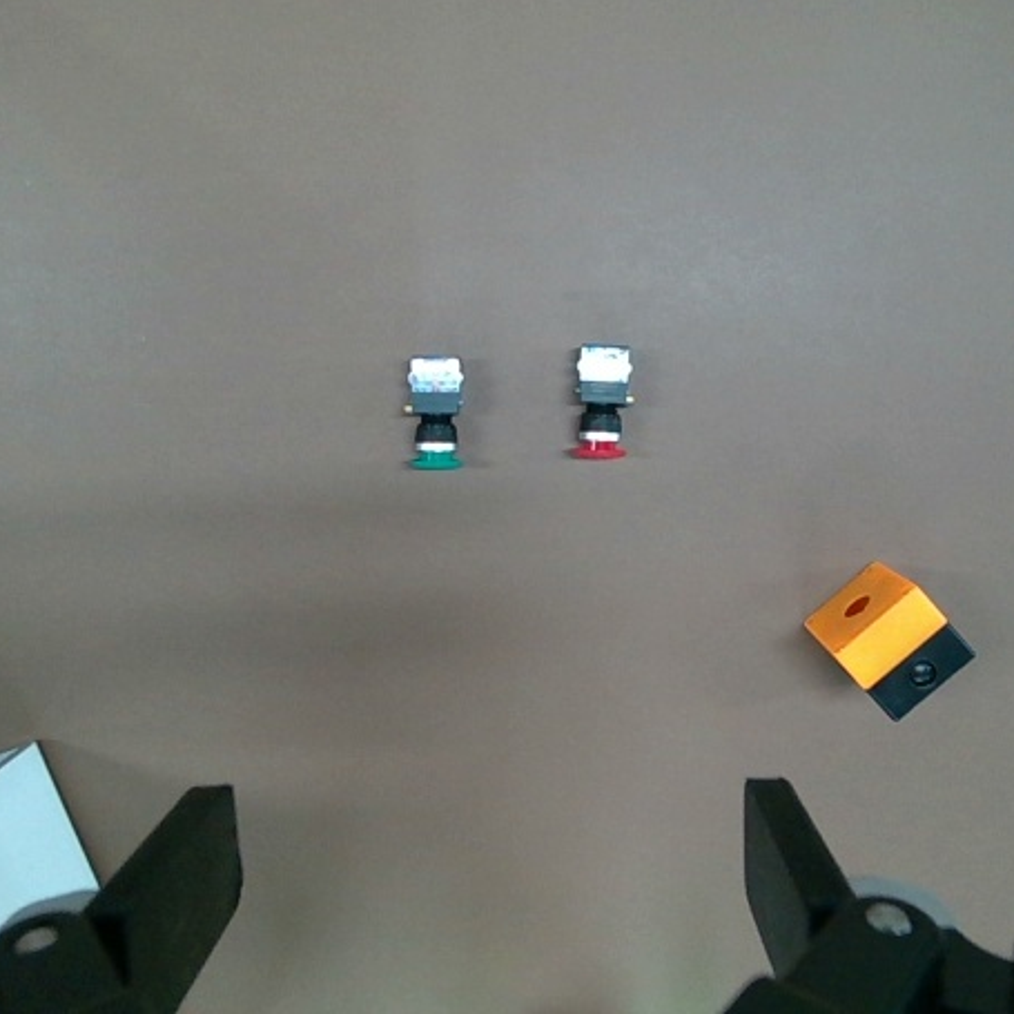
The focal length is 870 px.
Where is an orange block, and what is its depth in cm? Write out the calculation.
Position in the image: (879, 618)
Edges: (833, 659), (916, 587)
Size in pixels = sqrt((916 - 833)^2 + (659 - 587)^2) = 110 px
Real size: about 7.1 cm
Depth = focal length * real size / size in pixels = 870 * 7.1 / 110 = 56.2 cm
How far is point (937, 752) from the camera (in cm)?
65.7
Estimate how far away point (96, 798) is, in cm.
66.2
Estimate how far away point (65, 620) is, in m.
0.64
